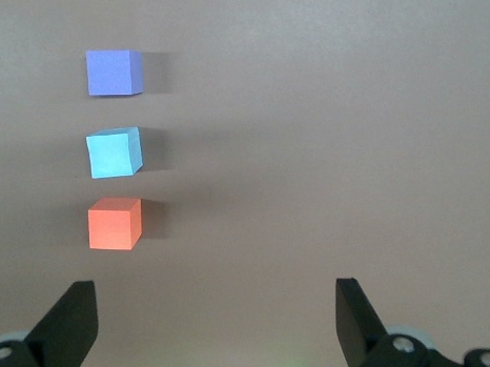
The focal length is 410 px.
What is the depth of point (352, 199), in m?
0.64
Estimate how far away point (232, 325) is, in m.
0.69
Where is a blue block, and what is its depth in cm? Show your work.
Position in the image: (116, 155)
Edges: (112, 130), (117, 176)
Span in pixels = sqrt((117 - 112)**2 + (176 - 130)**2) = 46 px
Physical span ~ 6.4 cm
Depth = focal length * physical span / span in pixels = 410 * 6.4 / 46 = 57.0 cm
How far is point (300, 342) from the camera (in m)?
0.69
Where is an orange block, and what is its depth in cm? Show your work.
Position in the image: (116, 218)
Edges: (88, 223), (141, 223)
Span in pixels = 141 - 88 = 53 px
Physical span ~ 7.6 cm
Depth = focal length * physical span / span in pixels = 410 * 7.6 / 53 = 58.8 cm
